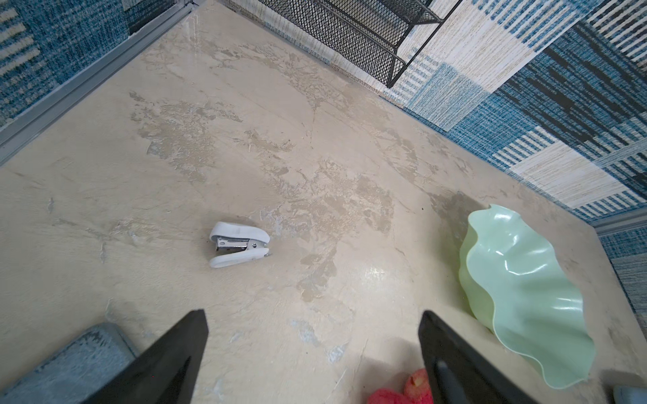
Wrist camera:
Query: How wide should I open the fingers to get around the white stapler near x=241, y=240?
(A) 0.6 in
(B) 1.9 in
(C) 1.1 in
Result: (B)
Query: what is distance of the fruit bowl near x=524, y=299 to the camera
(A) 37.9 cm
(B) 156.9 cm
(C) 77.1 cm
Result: (A)
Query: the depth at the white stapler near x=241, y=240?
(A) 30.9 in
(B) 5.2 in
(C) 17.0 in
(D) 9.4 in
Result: (D)
